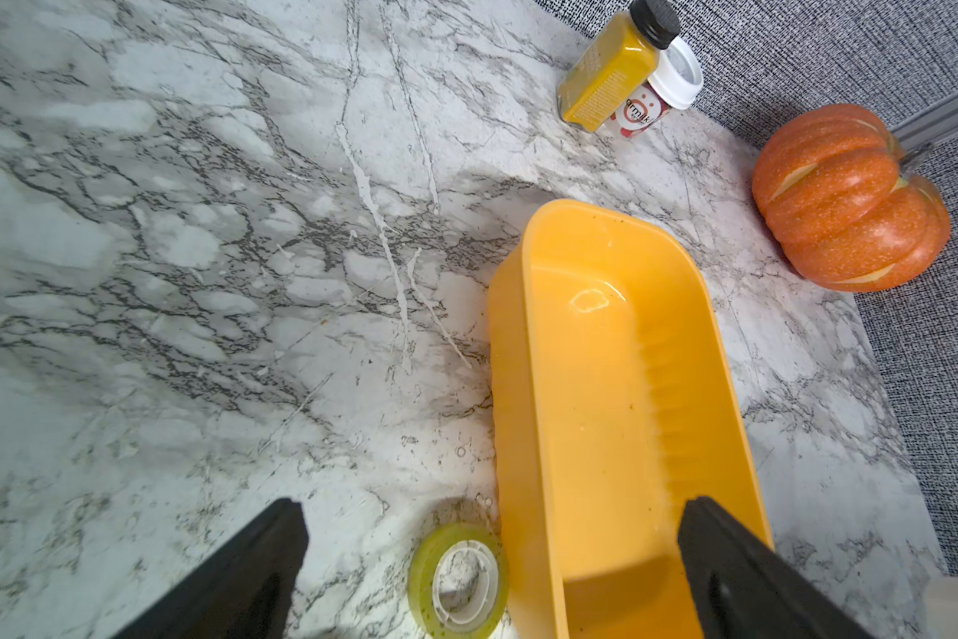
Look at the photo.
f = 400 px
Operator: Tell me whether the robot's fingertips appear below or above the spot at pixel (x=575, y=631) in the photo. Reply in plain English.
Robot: In the photo, the robot's fingertips are above the spot at pixel (x=575, y=631).
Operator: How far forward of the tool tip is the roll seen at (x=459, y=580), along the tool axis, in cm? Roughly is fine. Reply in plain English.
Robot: The forward distance from the fingertips along the gripper's pointing direction to the roll seen at (x=459, y=580) is 5 cm.
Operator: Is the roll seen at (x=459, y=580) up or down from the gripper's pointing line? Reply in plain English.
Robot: In gripper coordinates, the vertical direction toward the roll seen at (x=459, y=580) is down.
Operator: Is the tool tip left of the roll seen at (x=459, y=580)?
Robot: no
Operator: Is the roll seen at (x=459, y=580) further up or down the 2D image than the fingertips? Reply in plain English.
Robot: The roll seen at (x=459, y=580) is further down in the 2D image.
